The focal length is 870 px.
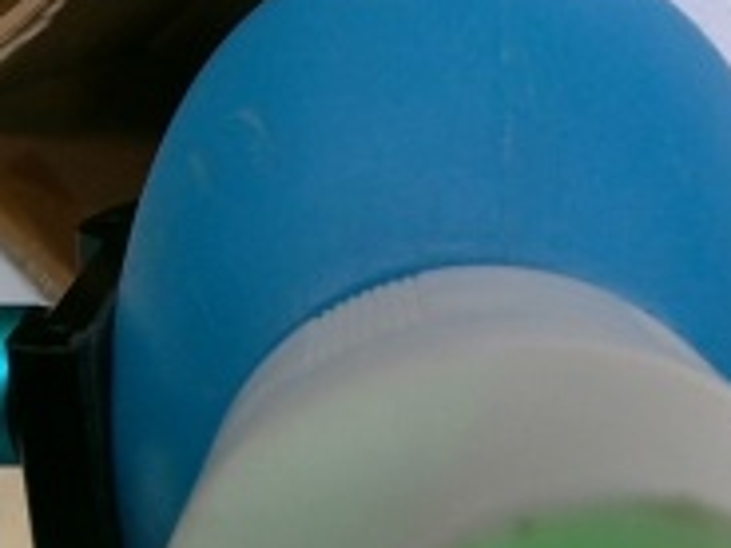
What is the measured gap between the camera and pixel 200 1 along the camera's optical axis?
0.28m

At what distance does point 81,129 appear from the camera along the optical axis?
17.9cm

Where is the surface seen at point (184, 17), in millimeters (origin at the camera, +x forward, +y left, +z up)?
(278, 60, 84)

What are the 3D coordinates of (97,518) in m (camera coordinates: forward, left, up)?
(0.093, 0.029, -0.026)

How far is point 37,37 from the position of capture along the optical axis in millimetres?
122

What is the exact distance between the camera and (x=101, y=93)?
8.24 inches

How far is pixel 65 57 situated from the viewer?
0.575ft

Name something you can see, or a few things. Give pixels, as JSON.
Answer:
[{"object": "blue bottle", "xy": [442, 184]}]

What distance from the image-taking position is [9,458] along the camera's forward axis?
93mm

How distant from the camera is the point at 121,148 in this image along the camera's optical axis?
0.19m

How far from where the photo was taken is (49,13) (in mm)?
119
